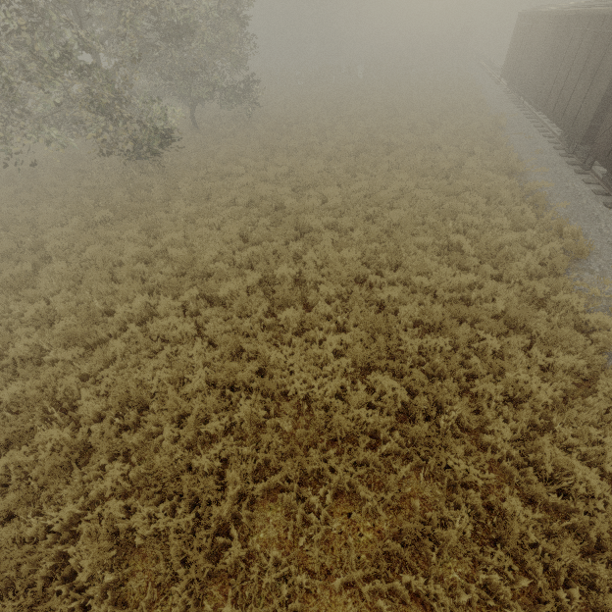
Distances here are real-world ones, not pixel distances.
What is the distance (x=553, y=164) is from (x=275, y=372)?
597 inches

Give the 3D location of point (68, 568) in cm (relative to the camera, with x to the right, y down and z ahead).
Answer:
(-325, 359, 432)

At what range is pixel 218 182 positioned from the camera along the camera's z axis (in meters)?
14.2

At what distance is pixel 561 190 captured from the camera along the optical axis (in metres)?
11.6

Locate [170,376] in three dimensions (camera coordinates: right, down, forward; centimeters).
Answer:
(-275, 142, 636)

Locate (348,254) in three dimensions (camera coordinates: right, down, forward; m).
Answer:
(1.22, -1.48, 9.00)

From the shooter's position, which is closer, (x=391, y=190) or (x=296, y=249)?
(x=296, y=249)

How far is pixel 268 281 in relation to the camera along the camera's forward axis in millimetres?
9278

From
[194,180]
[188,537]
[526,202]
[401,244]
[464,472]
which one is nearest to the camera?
[188,537]

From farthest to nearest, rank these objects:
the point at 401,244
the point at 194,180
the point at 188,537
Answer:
1. the point at 194,180
2. the point at 401,244
3. the point at 188,537

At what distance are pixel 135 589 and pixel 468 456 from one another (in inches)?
198

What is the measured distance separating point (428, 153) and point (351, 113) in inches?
430

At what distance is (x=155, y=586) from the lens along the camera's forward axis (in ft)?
14.2

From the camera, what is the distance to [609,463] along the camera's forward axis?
15.2 feet

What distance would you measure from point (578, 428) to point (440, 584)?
3.37m

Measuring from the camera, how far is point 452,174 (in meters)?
14.0

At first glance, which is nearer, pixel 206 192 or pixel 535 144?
pixel 206 192

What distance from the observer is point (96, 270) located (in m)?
10.2

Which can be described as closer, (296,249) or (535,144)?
(296,249)

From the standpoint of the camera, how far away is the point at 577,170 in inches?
489
